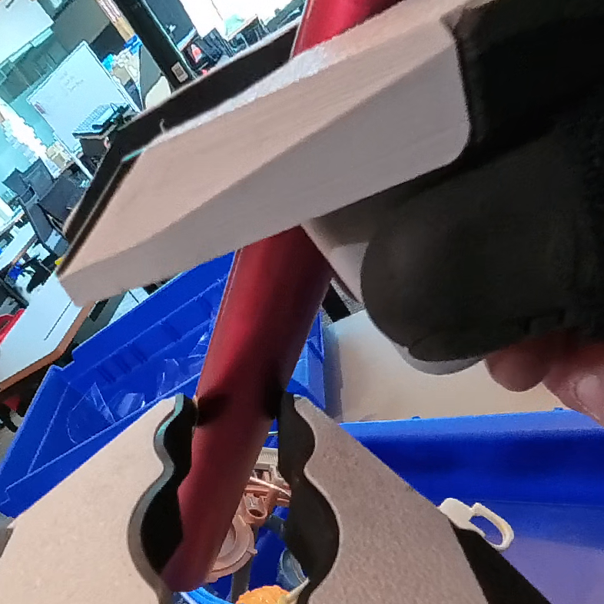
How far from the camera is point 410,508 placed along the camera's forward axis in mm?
95

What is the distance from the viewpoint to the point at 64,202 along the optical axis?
3838 mm

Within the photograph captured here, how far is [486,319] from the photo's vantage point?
0.321 feet

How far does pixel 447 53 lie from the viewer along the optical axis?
85mm

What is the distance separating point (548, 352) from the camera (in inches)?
5.05

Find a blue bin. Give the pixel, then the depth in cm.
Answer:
(563, 498), 30.0 cm

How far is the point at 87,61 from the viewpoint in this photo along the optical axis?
5308 millimetres

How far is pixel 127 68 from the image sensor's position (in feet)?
17.491
